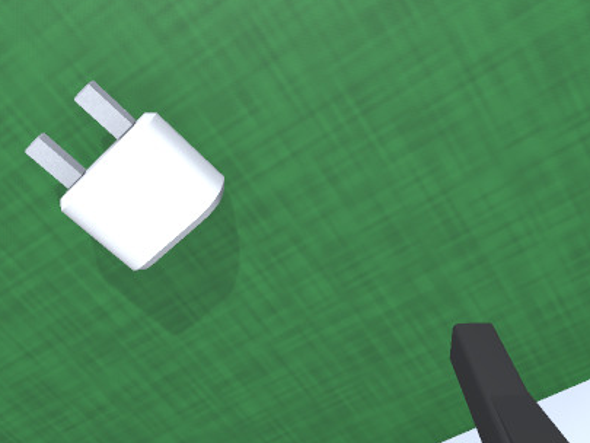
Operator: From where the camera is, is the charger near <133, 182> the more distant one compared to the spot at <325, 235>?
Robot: No.
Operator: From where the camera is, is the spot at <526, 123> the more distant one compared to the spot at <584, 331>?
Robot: No.
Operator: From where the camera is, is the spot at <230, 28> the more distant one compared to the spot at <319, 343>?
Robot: No.
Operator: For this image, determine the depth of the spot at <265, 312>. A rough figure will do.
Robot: ~20 cm.
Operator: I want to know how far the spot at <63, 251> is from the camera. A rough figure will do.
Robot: ~19 cm.
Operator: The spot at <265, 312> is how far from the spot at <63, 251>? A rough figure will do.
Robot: ~7 cm.
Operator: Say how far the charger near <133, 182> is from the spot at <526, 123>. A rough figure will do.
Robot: ~11 cm.
